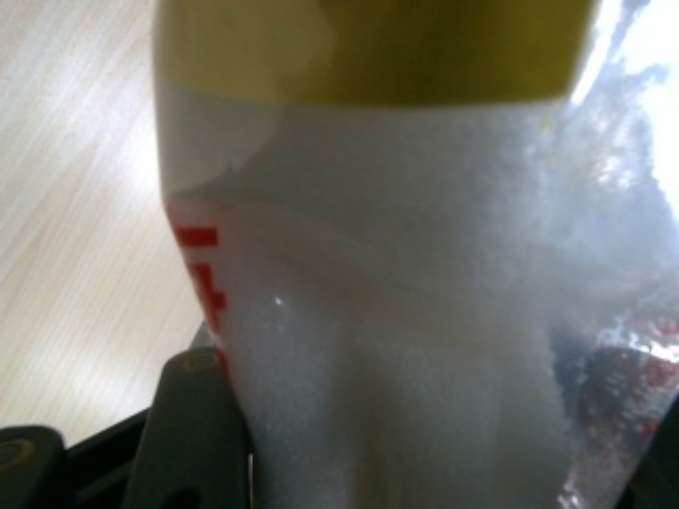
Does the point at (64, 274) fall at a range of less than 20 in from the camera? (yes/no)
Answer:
yes
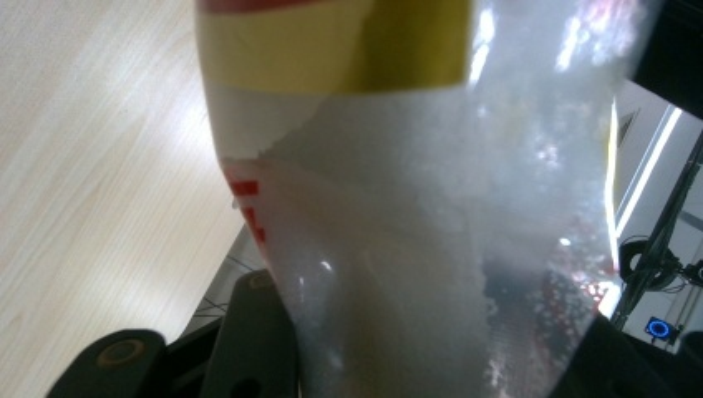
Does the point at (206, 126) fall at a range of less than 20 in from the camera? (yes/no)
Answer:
yes
